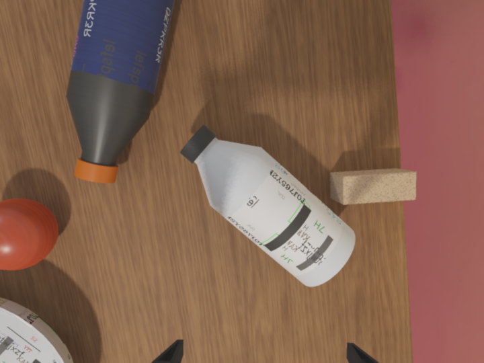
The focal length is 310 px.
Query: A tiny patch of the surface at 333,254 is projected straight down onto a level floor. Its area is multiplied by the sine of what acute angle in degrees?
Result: 79 degrees
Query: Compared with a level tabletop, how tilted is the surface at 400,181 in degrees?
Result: 0 degrees
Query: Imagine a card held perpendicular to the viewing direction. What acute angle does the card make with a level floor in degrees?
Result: 8 degrees
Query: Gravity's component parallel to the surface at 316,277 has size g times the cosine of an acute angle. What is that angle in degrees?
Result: 58 degrees
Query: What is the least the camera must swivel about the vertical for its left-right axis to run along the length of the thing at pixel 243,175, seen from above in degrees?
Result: 42 degrees
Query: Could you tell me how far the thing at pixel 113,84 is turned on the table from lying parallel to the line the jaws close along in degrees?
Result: 76 degrees
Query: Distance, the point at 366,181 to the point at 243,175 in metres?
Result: 0.109 m
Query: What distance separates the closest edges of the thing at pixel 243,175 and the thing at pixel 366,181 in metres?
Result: 0.010 m
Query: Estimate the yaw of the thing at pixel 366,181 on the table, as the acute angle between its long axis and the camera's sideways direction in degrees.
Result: 3 degrees
